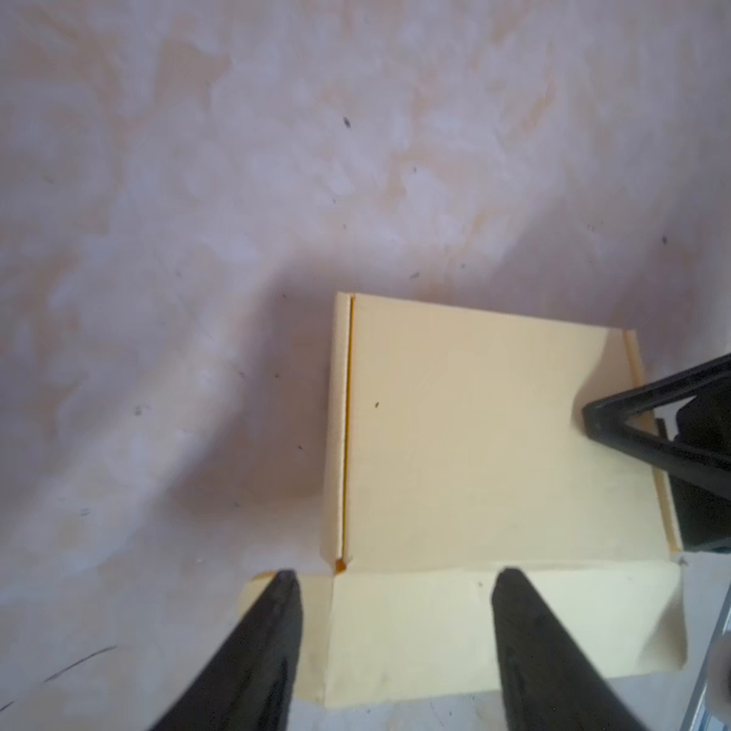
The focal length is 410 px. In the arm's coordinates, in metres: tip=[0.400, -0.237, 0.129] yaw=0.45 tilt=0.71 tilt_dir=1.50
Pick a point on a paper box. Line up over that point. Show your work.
Paper box: pixel (469, 480)
Going straight down, the gripper lands at: (339, 543)
Offset right in the picture ≈ 0.050 m
Offset up in the picture ≈ 0.017 m
Picture right, in the arm's axes = (cos(yaw), sin(yaw)) = (cos(0.45), sin(0.45)) = (0.900, 0.435)
Picture up, in the arm's axes = (-sin(yaw), cos(yaw)) = (-0.435, 0.900)
Move = offset right × picture right + offset up × picture up = 0.050 × (0.900, 0.435) + 0.017 × (-0.435, 0.900) = (0.038, 0.037) m
Goal = tip + move = (0.400, -0.237) + (0.038, 0.037) = (0.438, -0.200) m
Distance to move = √(0.038² + 0.037²) = 0.053 m
Lined up before moving (within 0.02 m)? 0.053 ≥ 0.02, so no
